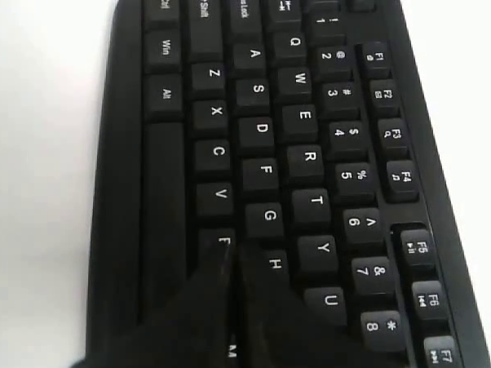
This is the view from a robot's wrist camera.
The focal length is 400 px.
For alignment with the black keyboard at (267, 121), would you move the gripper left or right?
right

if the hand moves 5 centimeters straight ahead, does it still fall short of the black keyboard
yes

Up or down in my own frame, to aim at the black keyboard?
up

